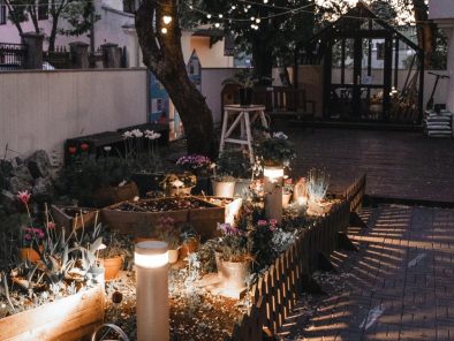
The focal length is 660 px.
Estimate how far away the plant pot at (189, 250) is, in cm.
607.0
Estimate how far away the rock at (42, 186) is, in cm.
840.6
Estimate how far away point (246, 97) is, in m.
12.078
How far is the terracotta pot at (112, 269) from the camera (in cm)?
536.7
